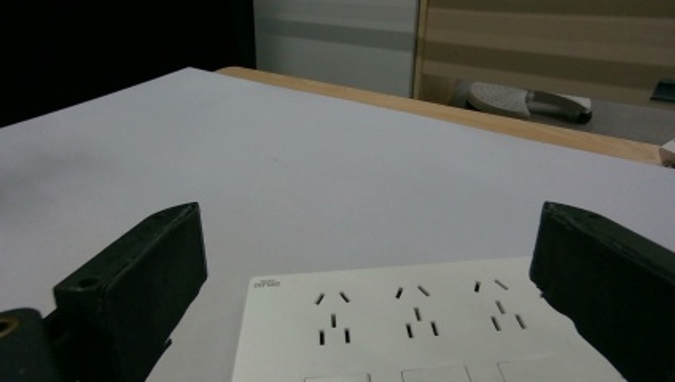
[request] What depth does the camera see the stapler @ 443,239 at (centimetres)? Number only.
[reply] not visible
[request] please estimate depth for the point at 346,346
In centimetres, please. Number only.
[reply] 16.6
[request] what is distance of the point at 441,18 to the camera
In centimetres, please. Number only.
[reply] 130.9
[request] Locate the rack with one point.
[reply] not found
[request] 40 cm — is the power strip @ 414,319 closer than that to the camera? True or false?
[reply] true
